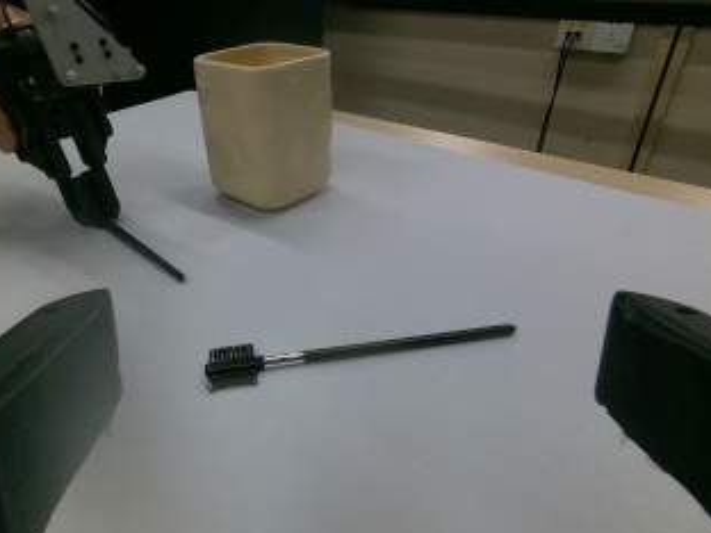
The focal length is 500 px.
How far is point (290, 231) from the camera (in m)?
0.37
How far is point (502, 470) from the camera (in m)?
0.20
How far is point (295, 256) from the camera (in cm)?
33.6
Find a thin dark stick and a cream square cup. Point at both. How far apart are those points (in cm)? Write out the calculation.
Thin dark stick: pixel (119, 233), depth ≈ 36.6 cm
Cream square cup: pixel (263, 83), depth ≈ 33.2 cm
Gap across the image ≈ 14.7 cm
Depth gap = 36.6 − 33.2 = 3.4 cm
Straight-line distance = √(gap across the image² + depth gap²) = √(14.7² + 3.4²) = 15.1 cm
